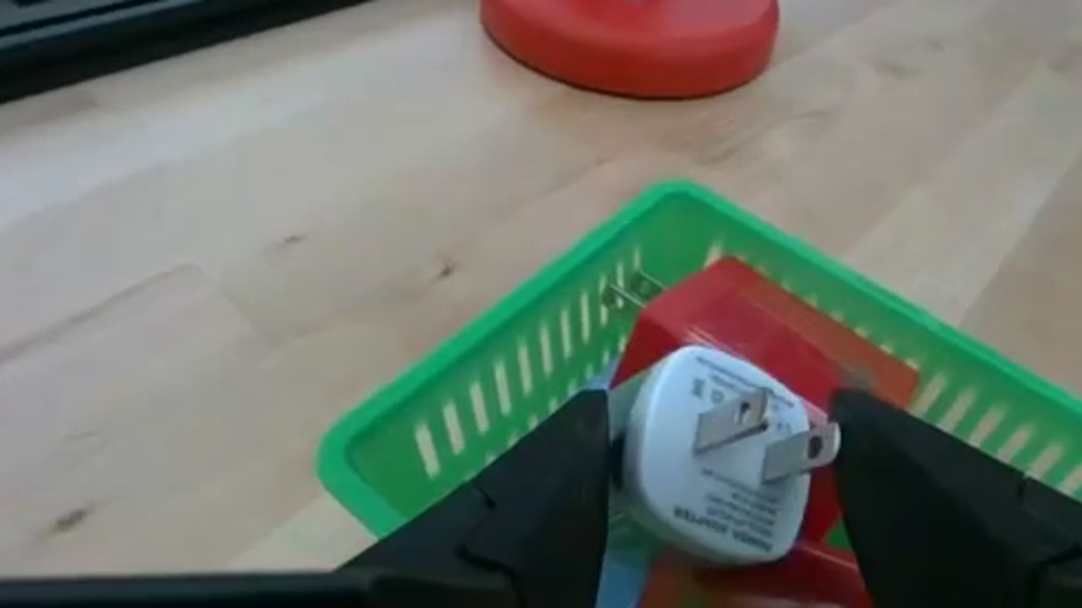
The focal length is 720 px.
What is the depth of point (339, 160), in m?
0.26
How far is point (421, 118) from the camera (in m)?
0.28
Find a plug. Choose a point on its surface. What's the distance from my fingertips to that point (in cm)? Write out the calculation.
Where the fingertips would meet: at (716, 413), depth ≈ 11.0 cm
Plug: at (724, 449), depth ≈ 9.9 cm
Ahead = object depth - fingertip depth = 9.9 - 11.0 = -1.1 cm
Right of the fingertips ≈ 0.0 cm
Down from the fingertips ≈ 0.3 cm
Distance = √(ahead² + right² + down²) = √((-1.1)² + 0.0² + 0.3²) = 1.1 cm
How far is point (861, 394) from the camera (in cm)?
10.1
